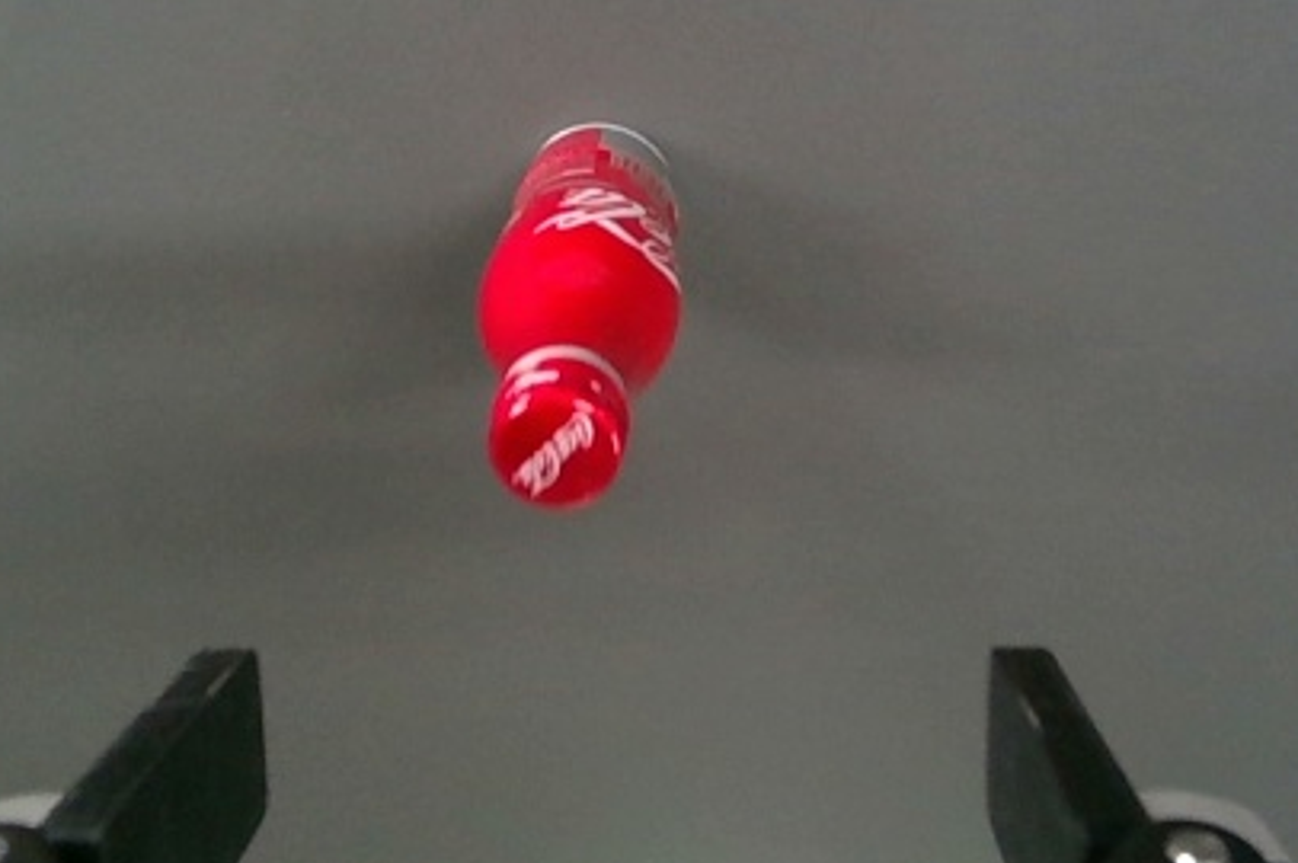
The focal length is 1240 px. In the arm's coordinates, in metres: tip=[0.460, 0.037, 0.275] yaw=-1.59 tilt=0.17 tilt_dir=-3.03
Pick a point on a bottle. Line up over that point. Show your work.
Bottle: at (580, 308)
Spot straight below the gripper: (636, 275)
Gap right in the image ~ -0.013 m
Gap up in the image ~ -0.001 m
Image right, in the arm's axes = (cos(yaw), sin(yaw)) = (cos(-1.59), sin(-1.59)) = (-0.019, -1.000)
Image up, in the arm's axes = (-sin(yaw), cos(yaw)) = (1.000, -0.019)
Move = gap right * image right + gap up * image up = -0.013 * (-0.019, -1.000) + (-0.001) * (1.000, -0.019) = (-0.001, 0.013) m
Target = tip + move = (0.460, 0.037) + (-0.001, 0.013) = (0.459, 0.050) m
Distance to move = sqrt((-0.001)**2 + 0.013**2) = 0.013 m
Lined up before moving (within 0.02 m)? 0.013 < 0.02, so yes
